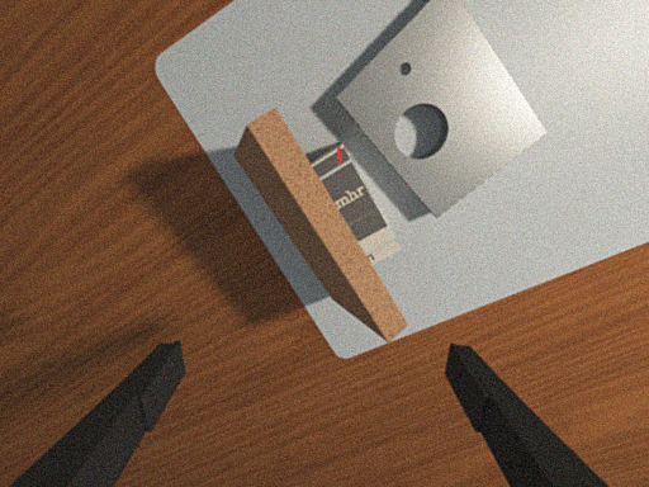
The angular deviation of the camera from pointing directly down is 22 degrees.
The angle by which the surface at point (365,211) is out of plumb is 90 degrees.
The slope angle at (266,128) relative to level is 27 degrees.
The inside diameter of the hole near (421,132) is 3.7 cm.
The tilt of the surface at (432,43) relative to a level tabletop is 0 degrees.
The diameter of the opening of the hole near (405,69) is 0.8 cm.
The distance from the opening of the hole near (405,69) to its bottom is 0.5 cm.
